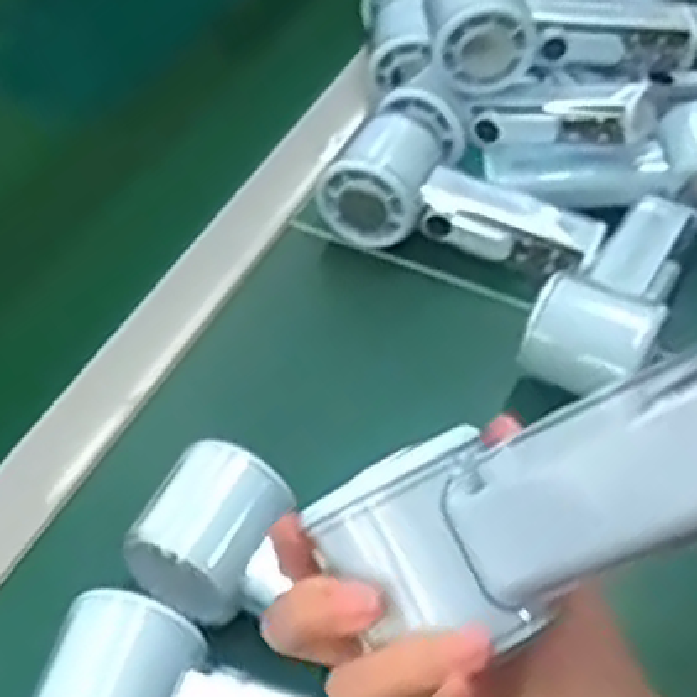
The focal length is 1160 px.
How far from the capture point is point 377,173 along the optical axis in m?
0.634

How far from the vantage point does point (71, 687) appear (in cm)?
42.4

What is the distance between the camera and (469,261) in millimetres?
651

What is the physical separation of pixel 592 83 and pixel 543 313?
0.574 feet

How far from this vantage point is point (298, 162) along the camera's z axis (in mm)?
724

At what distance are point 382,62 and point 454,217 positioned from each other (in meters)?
0.150

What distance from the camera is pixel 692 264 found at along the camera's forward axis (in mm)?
678

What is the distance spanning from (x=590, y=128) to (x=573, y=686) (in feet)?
1.249

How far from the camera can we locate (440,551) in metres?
0.306

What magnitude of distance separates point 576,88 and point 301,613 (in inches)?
18.09

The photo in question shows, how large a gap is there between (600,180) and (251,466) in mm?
295

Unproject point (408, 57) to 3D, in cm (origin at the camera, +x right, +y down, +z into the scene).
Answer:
(3.8, -18.3, 72.6)

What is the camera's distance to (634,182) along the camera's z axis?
0.664 metres

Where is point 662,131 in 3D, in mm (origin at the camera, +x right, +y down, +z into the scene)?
(182, -126, 681)

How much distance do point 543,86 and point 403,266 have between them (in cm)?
13.6

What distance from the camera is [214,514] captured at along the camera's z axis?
47.6 cm

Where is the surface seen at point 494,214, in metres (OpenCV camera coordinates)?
(0.080, -0.075, 0.643)

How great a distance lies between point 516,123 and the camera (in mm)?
667

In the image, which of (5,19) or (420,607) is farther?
(5,19)
